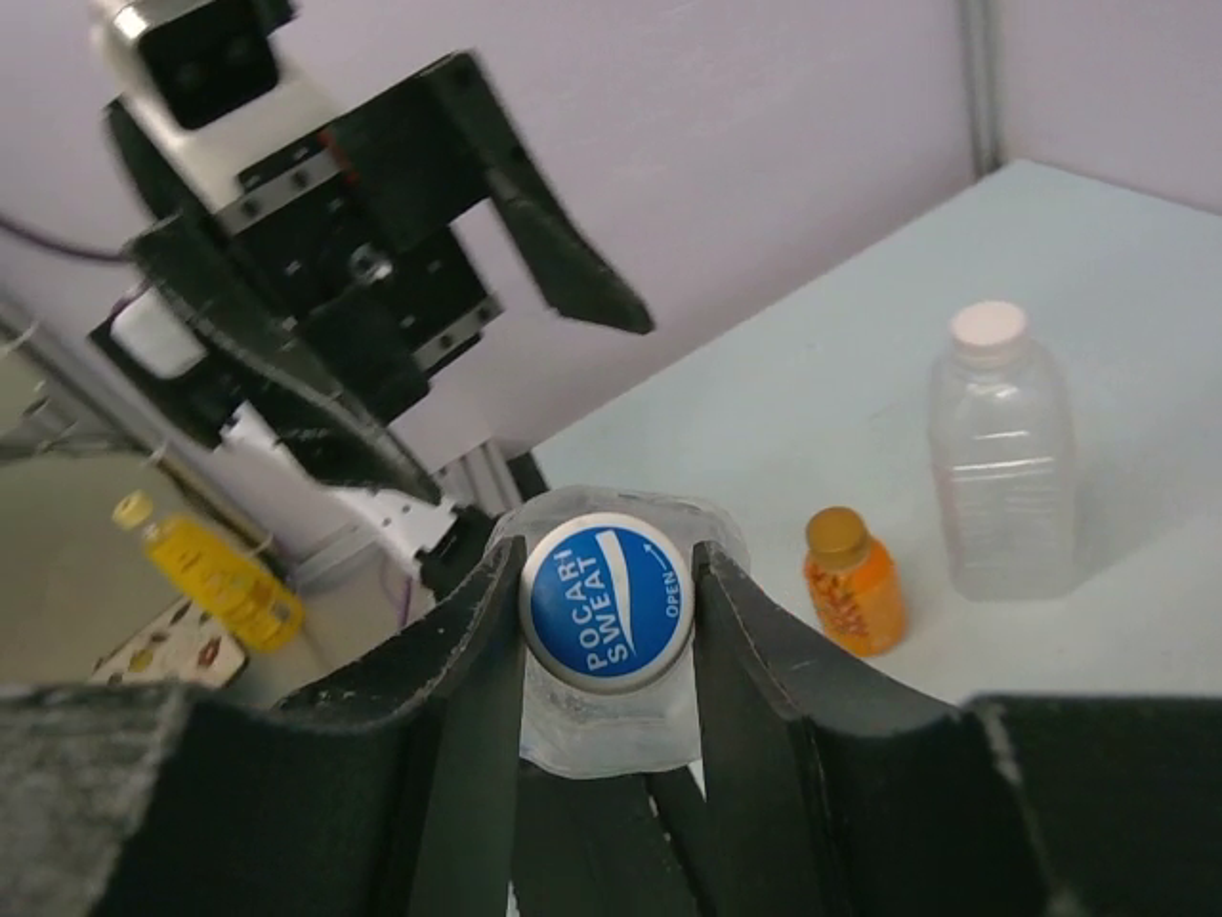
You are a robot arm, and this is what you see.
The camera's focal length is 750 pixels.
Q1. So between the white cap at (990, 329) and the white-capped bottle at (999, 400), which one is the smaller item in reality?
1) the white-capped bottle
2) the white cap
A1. 2)

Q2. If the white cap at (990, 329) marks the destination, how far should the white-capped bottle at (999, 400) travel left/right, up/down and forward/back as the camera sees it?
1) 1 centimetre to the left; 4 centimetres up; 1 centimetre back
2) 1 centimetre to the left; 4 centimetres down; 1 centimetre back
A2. 1)

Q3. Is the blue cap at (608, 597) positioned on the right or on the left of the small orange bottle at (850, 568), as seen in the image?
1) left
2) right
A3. 1)

